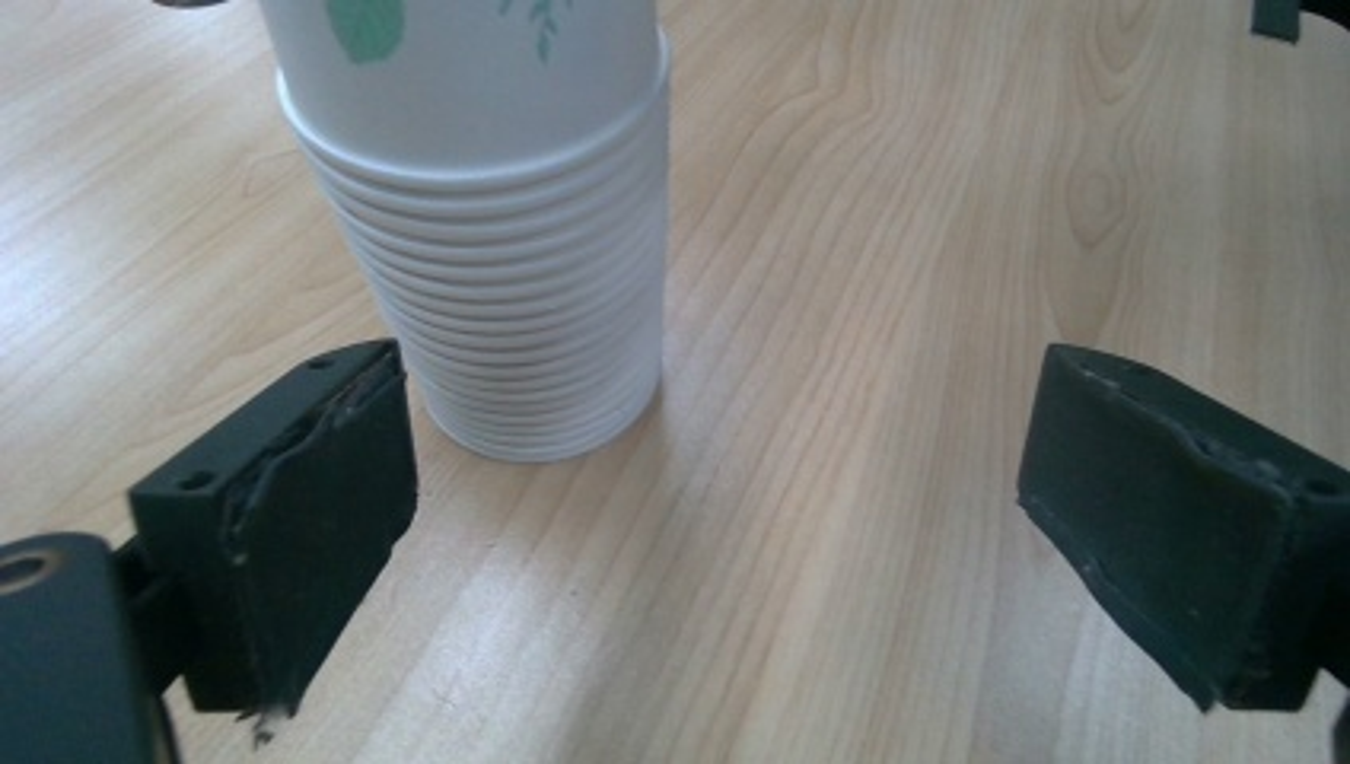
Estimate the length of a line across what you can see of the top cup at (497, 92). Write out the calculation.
Real size ≈ 6.0 cm
Endpoints: (284, 92), (647, 92)
Apparent size = 647 − 284 = 363 px
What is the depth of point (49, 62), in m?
0.289
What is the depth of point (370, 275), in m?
0.147
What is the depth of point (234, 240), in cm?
23.5
